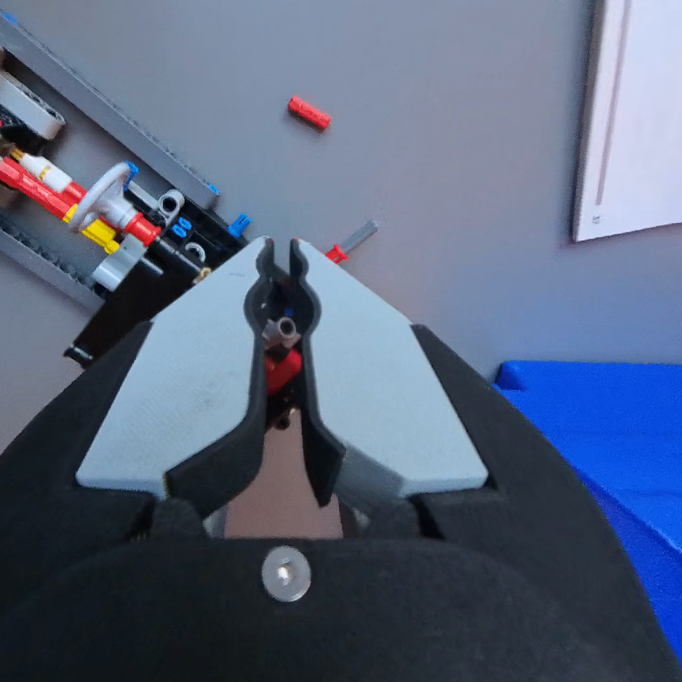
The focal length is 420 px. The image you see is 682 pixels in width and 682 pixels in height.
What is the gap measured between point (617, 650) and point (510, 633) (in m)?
0.01

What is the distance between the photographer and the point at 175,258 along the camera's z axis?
0.374 feet

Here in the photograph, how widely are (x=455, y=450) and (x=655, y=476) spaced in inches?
4.06

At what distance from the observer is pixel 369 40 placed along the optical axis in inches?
5.09

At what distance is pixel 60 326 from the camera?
0.563 ft

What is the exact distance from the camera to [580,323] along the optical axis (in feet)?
0.67

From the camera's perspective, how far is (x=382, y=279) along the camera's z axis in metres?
0.18

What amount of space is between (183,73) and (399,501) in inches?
5.60

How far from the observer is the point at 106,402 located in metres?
0.07

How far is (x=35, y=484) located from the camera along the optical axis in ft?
0.20

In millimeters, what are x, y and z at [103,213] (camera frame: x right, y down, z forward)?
(-65, -35, 103)

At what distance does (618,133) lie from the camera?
155 mm

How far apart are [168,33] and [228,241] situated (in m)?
0.07

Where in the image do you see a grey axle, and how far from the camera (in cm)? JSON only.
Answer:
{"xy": [349, 244], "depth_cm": 15.6}

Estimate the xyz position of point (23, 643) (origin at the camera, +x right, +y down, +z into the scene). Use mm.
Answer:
(-34, 31, 45)
